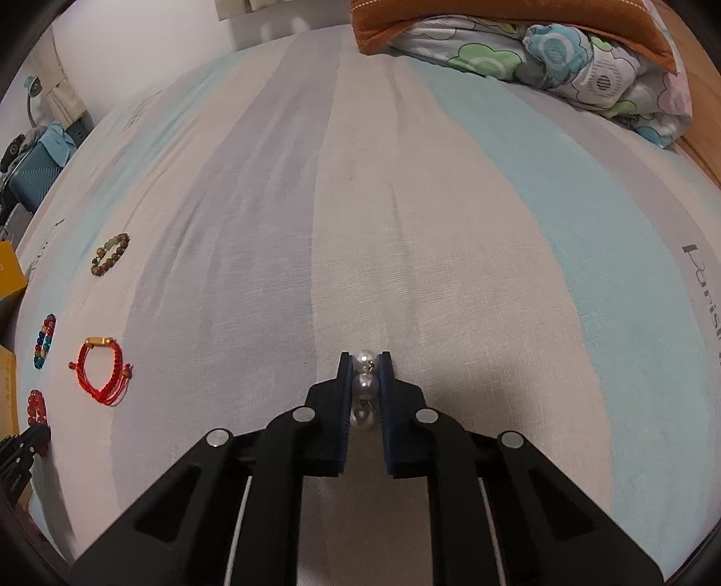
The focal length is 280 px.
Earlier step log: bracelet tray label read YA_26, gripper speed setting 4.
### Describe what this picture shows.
A black gripper holds some shiny white beads above a striped bed sheet, with several colourful bracelets lying on the left and bedding piled at the far end.

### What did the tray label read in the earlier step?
The tray label read YA_26.

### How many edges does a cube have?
Twelve edges

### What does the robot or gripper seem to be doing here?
It seems to be picking up or moving small pieces of jewellery on a bed.

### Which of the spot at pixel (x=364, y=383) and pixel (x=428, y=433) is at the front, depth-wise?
pixel (x=428, y=433)

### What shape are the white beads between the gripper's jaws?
Round, like small balls

